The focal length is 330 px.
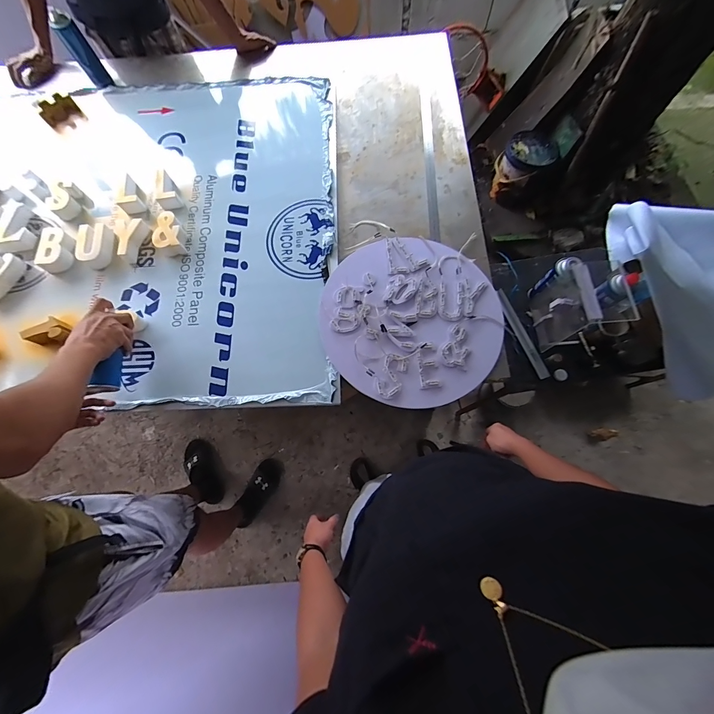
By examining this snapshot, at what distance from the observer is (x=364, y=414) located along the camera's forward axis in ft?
4.954

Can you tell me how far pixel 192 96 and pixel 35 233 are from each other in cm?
66.6

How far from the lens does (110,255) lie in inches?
34.87

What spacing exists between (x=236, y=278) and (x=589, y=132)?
187.0 cm

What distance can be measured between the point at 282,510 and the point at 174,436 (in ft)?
2.027

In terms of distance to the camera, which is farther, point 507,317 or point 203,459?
point 203,459

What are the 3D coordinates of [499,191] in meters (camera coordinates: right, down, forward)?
(0.763, -0.881, 1.751)

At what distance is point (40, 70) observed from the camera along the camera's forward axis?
1171 millimetres

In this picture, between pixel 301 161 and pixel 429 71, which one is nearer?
pixel 301 161

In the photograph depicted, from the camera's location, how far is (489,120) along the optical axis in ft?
6.413

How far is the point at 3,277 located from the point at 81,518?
27.68 inches

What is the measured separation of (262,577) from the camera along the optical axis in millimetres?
1350

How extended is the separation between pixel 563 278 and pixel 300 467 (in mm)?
1220

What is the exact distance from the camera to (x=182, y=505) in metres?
0.835

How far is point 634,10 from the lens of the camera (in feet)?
4.465

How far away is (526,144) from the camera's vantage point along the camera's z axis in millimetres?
1685

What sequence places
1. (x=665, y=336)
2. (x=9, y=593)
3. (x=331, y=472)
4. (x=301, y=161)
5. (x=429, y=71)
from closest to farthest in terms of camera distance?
1. (x=9, y=593)
2. (x=665, y=336)
3. (x=301, y=161)
4. (x=429, y=71)
5. (x=331, y=472)

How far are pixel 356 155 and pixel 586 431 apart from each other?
1452mm

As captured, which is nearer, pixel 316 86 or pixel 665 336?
pixel 665 336

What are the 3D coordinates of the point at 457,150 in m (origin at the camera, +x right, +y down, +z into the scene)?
(0.313, -0.642, 1.021)

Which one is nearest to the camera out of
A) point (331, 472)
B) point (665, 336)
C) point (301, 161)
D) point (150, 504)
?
point (150, 504)

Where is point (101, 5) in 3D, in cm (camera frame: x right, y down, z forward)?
(-88.5, -121.8, 113.6)

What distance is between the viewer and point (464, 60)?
173.7 cm
